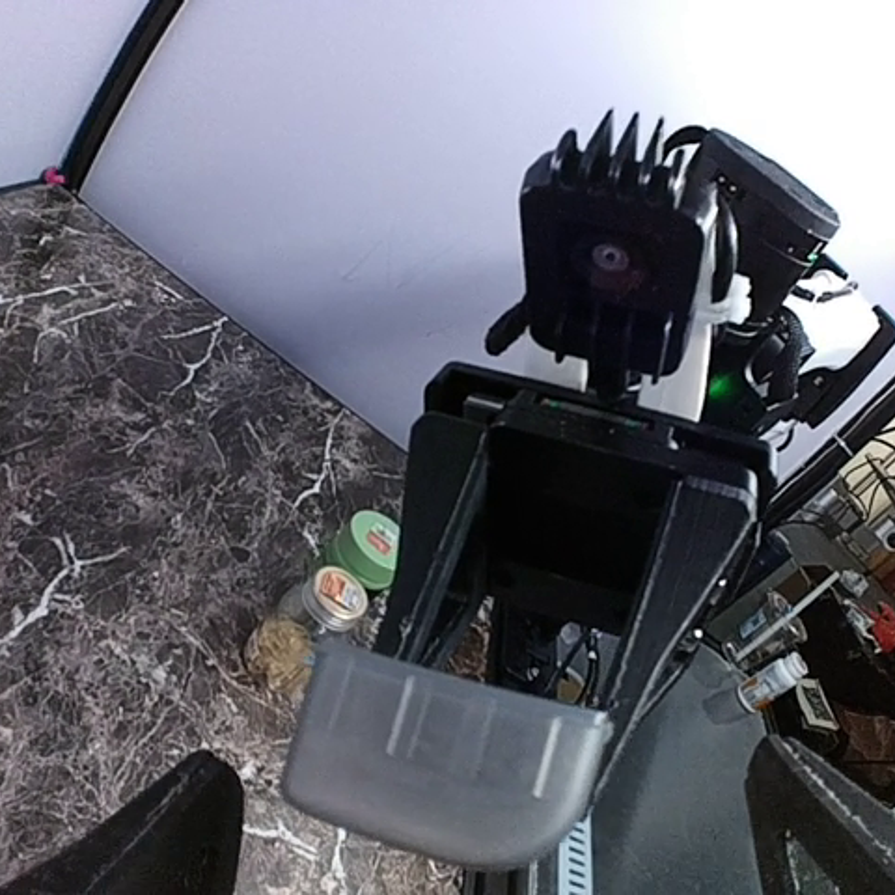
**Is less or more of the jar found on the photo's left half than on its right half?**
More.

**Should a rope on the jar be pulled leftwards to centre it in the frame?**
No.

